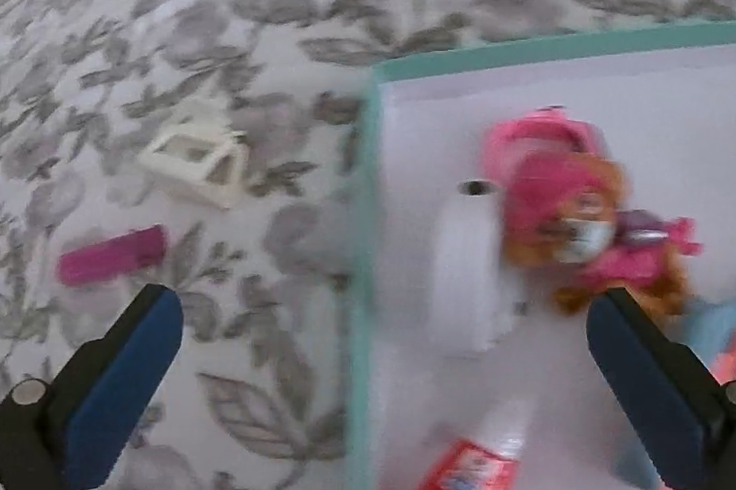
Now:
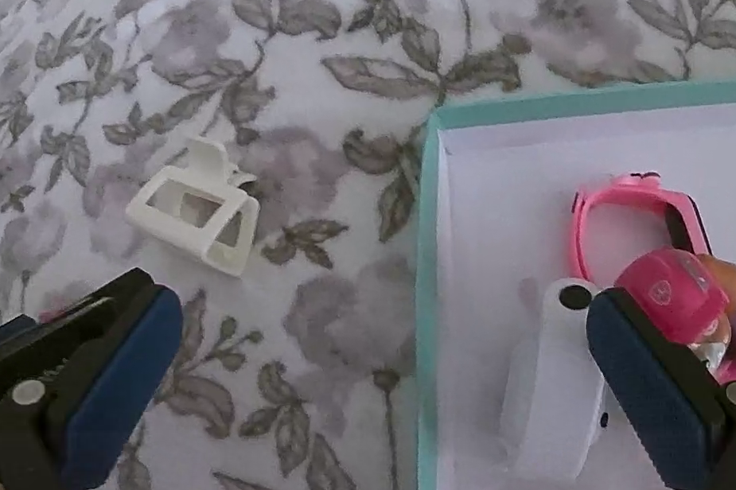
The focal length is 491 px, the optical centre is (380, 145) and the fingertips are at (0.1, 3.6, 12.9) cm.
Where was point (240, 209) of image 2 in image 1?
[231, 153]
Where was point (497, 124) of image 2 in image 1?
[429, 76]
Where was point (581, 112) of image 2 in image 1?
[500, 63]
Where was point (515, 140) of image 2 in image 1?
[446, 89]
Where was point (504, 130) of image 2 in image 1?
[435, 80]
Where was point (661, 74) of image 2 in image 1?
[577, 34]
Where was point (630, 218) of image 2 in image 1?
[543, 146]
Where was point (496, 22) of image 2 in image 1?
[441, 5]
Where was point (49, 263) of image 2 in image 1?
[71, 216]
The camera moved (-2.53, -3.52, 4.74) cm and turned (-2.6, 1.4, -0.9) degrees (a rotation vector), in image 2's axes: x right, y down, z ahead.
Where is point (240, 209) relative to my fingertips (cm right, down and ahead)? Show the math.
Match in image 1: (231, 153)
Lens distortion: small
Without the rotation = (231, 153) rotated by (2.6, -1.4, 0.9) degrees = (218, 128)
Shift in y = 128 - 209 = -81 px
Pixels from centre = 128 - 145 = -17 px
Depth = (focal length * move down - pixels from centre * move ahead) / shift = (491 * (-3.52) - (-17) * 4.74) / (-81) = (-1728.32 - (-80.58)) / (-81) = -1647.74 / (-81) = 20.3 cm
Right of the camera ≈ -6.0 cm
Down from the camera ≈ 2.8 cm
Offset = (right, down, depth) - fingertips = (-6.0, 2.8, 20.3) - (0.1, 3.6, 12.9) = (-6.1, -0.8, 7.4) cm
Is that point where the fingertips would close? no
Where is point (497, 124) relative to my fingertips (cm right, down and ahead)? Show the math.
Match in image 1: (429, 76)
Lens distortion: small
Without the rotation = (429, 76) rotated by (2.6, -1.4, 0.9) degrees = (418, 54)
Shift in x = 418 - 497 = -79 px
Pixels from centre = 418 - 380 = 38 px
Depth = (focal length * move right - pixels from centre * move ahead) / shift = (491 * (-2.53) - 38 * 4.74) / (-79) = (-1242.23 - 180.12) / (-79) = -1422.35 / (-79) = 18.0 cm
Right of the camera = (x - centre x) * depth / focal length = (497 - 380) * 18.0 / 491 = 4.3 cm
Down from the camera = (y - centre y) * depth / focal length = (124 - 145) * 18.0 / 491 = -0.8 cm
Offset = (right, down, depth) - fingertips = (4.3, -0.8, 18.0) - (0.1, 3.6, 12.9) = (4.2, -4.4, 5.1) cm
Is that point where the fingertips would close? no
